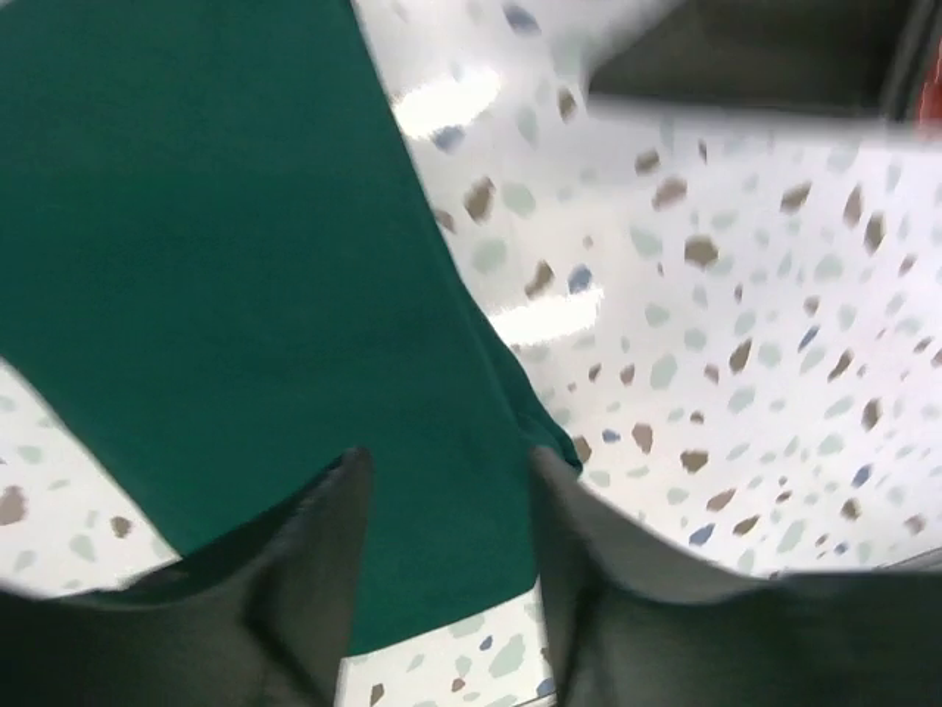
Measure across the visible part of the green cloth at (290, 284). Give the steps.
True span ≈ 19.5 cm
Endpoints: (53, 405), (430, 214)
Span in the image = √((430 − 53)² + (405 − 214)²) = 423 px
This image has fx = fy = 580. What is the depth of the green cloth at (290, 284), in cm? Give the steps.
Depth = focal length × true span / span in the image = 580 × 19.5 / 423 = 26.7 cm
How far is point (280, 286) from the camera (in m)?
0.264
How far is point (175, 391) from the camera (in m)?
0.268
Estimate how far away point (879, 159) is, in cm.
32.0
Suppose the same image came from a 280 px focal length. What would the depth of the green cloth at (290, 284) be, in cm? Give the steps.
Depth = focal length × true span / span in the image = 280 × 19.5 / 423 = 12.9 cm
